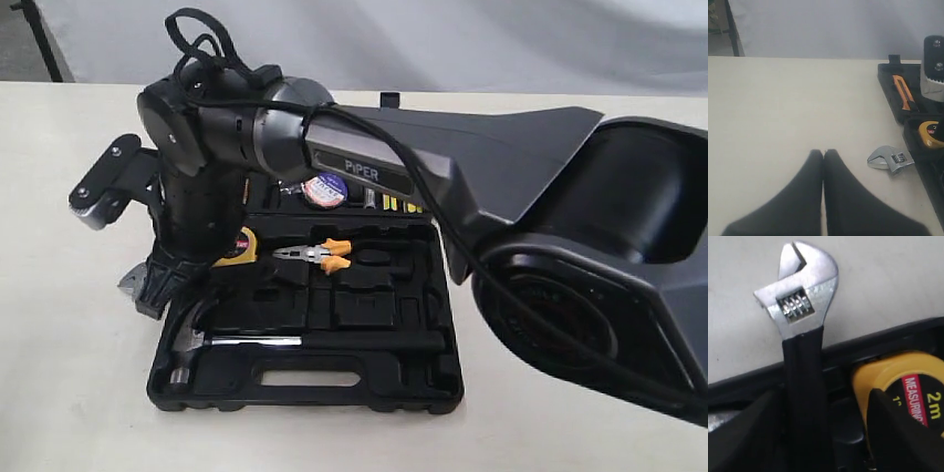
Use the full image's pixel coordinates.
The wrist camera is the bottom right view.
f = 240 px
Operator: What distance separates the yellow tape measure located at (908, 389) from the camera (mm)?
Robot: about 133mm
Operator: If you measured straight from the surface at (941, 262) to the yellow tape measure located at (908, 389) with a ruler, what would you get (mm)?
Robot: about 89mm
Operator: is the surface at (881, 390) nearer to camera compared to the surface at (726, 373)
Robot: yes
Operator: Work out how far the surface at (904, 297) is from the camera's viewpoint. I need it in mm.
Robot: about 159mm
Operator: Which would the camera see as farther away: the surface at (776, 407) or the surface at (941, 262)?
Robot: the surface at (941, 262)
Operator: What's the depth of the surface at (890, 365) in this frame (mm)?
Robot: about 130mm
